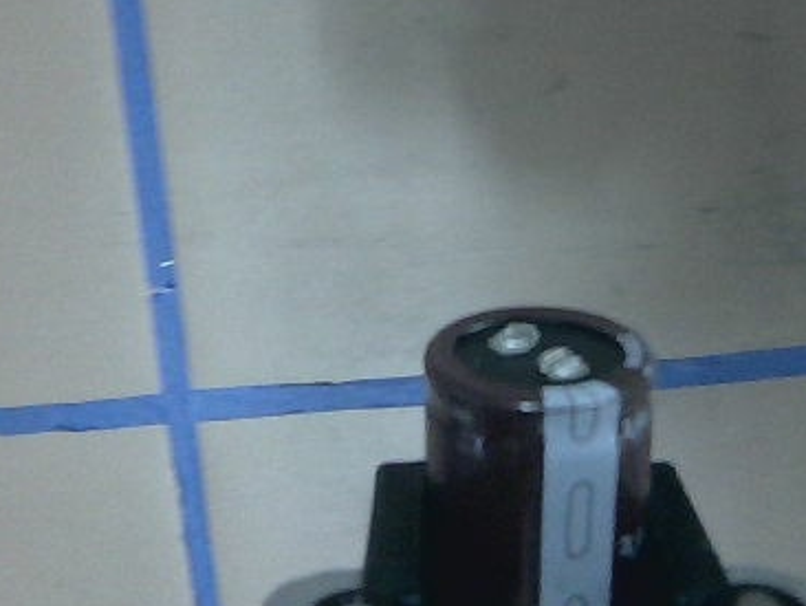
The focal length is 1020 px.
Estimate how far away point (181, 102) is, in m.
0.308
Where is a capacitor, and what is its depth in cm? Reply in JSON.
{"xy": [538, 388], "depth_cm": 11.8}
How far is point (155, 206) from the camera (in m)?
0.314
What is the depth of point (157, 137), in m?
0.310
